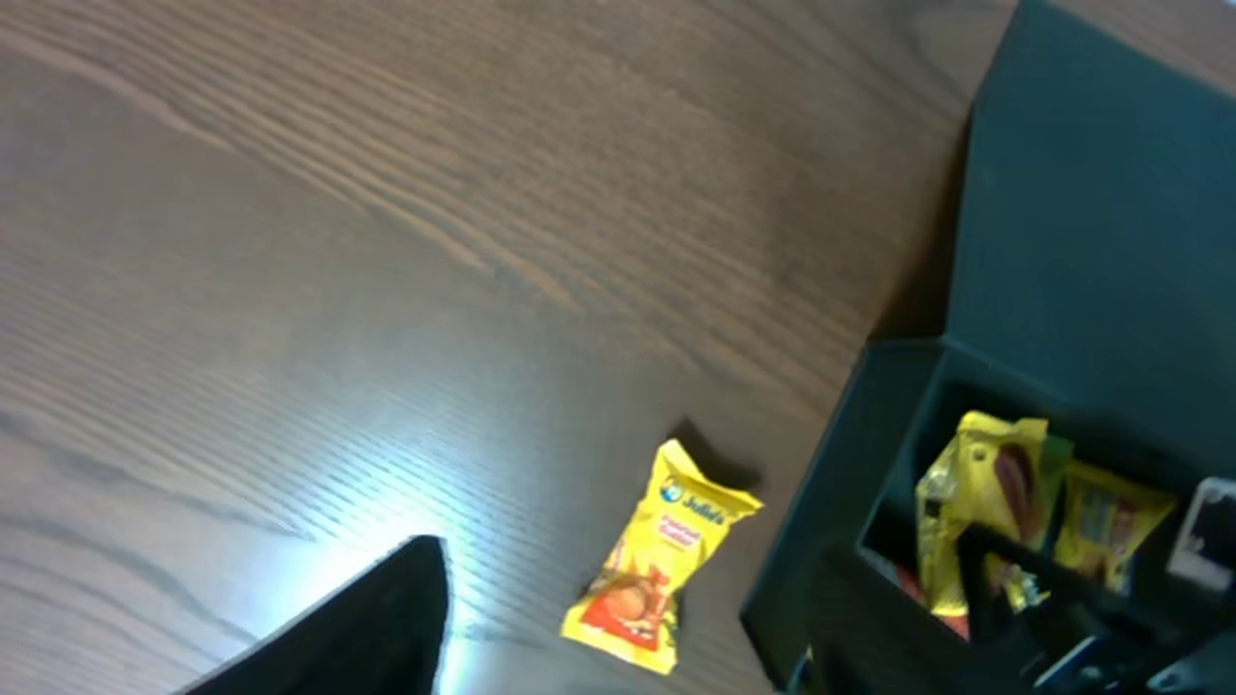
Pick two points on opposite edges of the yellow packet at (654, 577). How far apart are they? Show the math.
True span ≈ 10.7 cm
Edges: (613, 653), (706, 482)
Apparent span = √((706 − 613)² + (653 − 482)²) = 195 px
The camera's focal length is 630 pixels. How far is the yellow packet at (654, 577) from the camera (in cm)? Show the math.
Depth = focal length × true span / apparent span = 630 × 10.7 / 195 = 34.6 cm
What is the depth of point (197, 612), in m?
0.352
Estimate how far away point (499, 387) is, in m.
0.362
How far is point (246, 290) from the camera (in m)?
0.355
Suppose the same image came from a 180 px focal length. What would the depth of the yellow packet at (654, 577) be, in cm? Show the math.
Depth = focal length × true span / apparent span = 180 × 10.7 / 195 = 9.9 cm
